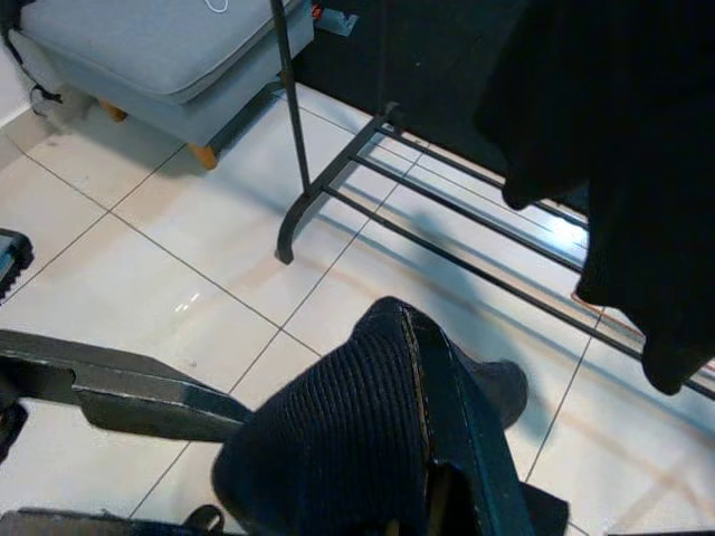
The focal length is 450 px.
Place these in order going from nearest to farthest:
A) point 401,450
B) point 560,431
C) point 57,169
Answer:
point 401,450 < point 560,431 < point 57,169

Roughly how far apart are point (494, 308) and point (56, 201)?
1103mm

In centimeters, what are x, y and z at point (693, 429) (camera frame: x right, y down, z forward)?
(63.4, 32.0, 84.5)

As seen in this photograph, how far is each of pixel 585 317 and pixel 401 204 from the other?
18.92 inches

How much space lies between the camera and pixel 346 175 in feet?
3.730

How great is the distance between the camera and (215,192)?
113.7 cm

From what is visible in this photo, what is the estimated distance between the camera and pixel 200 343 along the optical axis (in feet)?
3.137

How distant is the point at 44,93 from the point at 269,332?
2.712 ft

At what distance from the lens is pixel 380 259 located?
102.9cm

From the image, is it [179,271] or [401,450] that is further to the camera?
[179,271]

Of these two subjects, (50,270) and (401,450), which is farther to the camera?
(50,270)

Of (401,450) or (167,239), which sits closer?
(401,450)

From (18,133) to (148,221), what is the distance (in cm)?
43.4

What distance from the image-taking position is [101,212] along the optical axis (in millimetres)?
1116

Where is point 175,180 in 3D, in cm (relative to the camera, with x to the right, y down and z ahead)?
(-47.1, -20.7, 115.9)

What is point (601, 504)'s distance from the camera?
0.791 m

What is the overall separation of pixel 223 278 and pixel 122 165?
461 mm

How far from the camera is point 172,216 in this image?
3.635 feet

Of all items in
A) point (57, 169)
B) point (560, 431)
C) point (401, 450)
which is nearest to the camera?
point (401, 450)

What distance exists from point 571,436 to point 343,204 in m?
0.693

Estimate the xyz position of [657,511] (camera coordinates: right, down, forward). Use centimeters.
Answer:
(52.5, 44.1, 78.4)

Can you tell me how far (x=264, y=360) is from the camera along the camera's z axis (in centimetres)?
93.4

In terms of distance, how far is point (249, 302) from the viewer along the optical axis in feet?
3.269
